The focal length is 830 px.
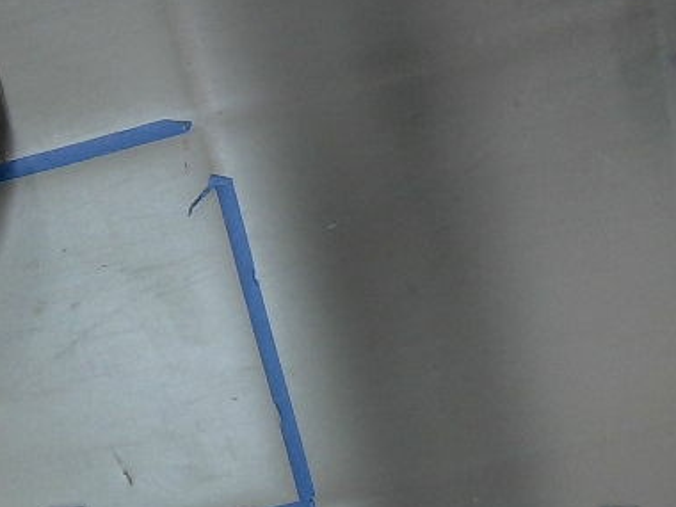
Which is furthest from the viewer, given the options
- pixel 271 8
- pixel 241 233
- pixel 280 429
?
pixel 280 429

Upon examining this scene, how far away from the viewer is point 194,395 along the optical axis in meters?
0.48

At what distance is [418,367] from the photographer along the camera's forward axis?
486mm

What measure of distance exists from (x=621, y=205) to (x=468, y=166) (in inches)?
3.44

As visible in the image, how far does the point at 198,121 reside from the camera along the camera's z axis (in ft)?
1.45

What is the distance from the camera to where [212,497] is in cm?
50.0

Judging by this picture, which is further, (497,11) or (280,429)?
(280,429)

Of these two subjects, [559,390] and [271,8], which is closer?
[271,8]

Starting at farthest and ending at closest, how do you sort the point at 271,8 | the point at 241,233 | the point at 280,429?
the point at 280,429 > the point at 241,233 > the point at 271,8

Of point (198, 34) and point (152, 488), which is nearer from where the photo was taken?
point (198, 34)

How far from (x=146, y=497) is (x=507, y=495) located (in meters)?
0.22

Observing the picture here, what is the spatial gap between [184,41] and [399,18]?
112 mm

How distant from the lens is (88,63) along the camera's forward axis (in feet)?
1.41

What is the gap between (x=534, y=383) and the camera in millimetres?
493

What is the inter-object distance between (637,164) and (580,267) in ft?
0.21

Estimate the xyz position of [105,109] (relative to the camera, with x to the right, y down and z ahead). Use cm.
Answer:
(-12.4, -7.7, 43.6)

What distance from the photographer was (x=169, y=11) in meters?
0.42

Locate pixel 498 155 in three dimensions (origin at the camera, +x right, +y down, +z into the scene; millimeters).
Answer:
(86, -53, 457)

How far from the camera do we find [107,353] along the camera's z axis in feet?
1.55

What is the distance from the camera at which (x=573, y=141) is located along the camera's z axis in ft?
1.50

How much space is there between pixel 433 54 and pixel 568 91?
7.5 centimetres

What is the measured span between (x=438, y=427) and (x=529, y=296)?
94 mm

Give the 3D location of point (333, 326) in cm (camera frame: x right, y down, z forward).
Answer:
(-0.3, 4.2, 47.6)
